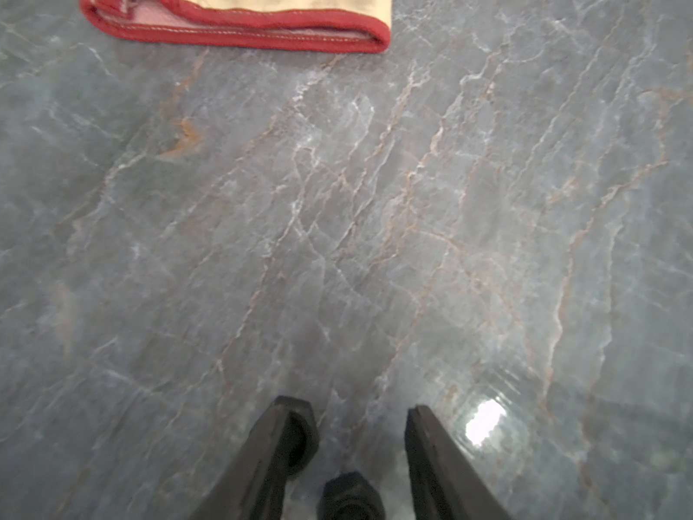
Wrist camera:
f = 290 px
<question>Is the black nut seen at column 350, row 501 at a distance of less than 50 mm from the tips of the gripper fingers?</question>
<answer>Yes.</answer>
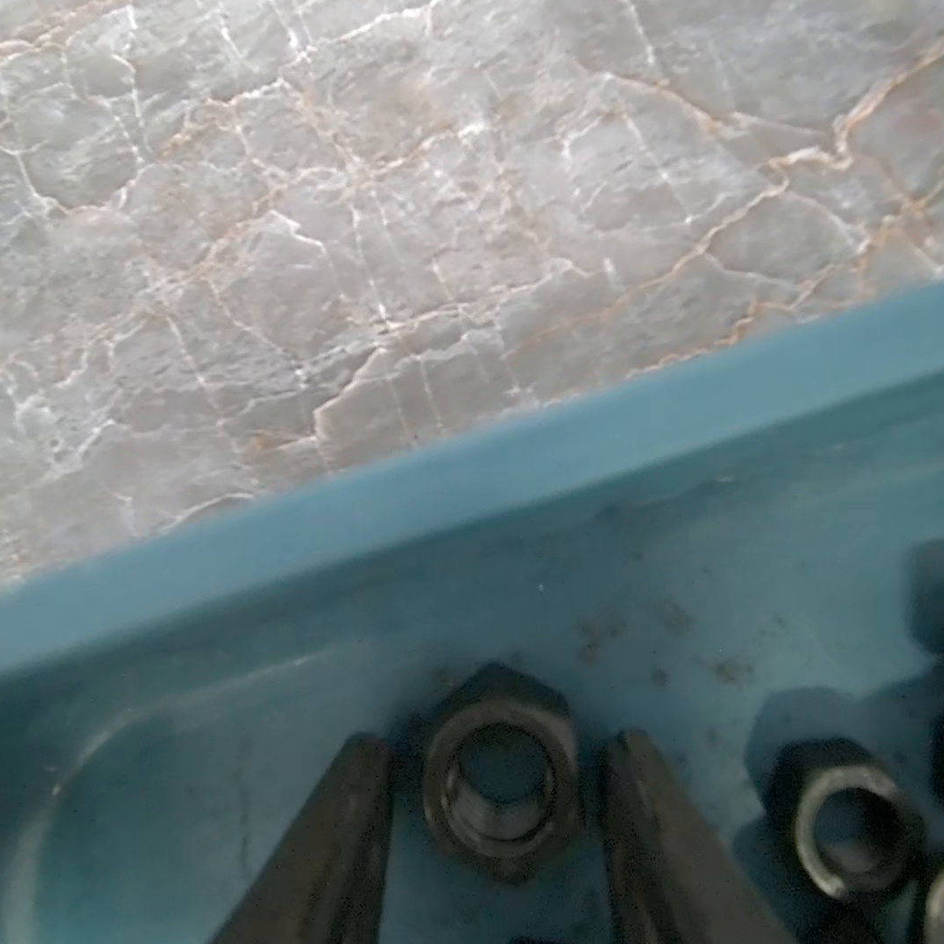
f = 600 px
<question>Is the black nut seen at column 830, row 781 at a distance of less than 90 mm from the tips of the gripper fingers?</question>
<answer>Yes.</answer>
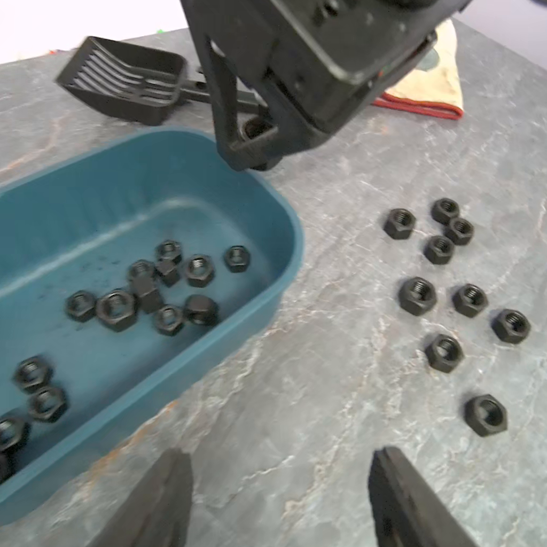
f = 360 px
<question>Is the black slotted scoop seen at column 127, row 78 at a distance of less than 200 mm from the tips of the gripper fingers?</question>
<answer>No.</answer>
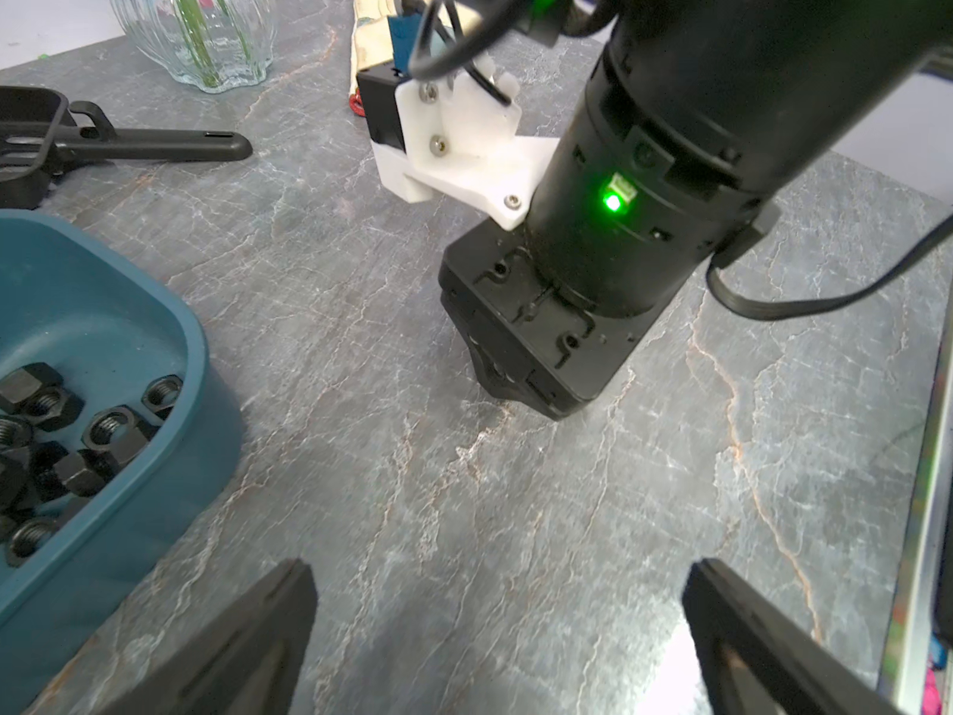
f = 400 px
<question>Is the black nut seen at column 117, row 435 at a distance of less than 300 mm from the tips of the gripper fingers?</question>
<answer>Yes.</answer>
